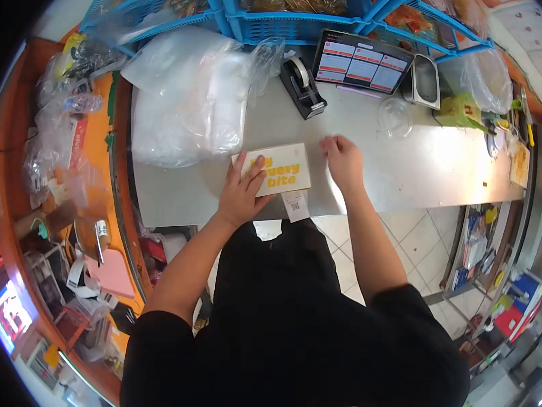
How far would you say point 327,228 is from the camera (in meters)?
1.504

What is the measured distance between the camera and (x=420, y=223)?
152.2 cm

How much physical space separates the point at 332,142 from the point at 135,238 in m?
0.760

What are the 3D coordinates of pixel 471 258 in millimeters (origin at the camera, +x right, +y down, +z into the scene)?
(2033, 556, 1325)

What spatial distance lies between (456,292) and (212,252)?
2629mm

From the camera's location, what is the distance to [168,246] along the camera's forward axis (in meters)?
1.109

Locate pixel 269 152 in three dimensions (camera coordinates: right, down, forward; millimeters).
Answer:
(-6, -121, 489)

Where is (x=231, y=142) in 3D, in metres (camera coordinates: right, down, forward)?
(-0.101, -0.153, 0.505)

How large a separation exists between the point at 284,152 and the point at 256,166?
0.074 meters

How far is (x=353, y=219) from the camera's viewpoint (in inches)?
15.22

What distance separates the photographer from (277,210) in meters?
0.574

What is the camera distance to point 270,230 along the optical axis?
146.1 centimetres

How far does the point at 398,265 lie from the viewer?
0.343m

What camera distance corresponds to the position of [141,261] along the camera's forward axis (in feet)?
2.368

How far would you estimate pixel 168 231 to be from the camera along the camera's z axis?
1171 mm
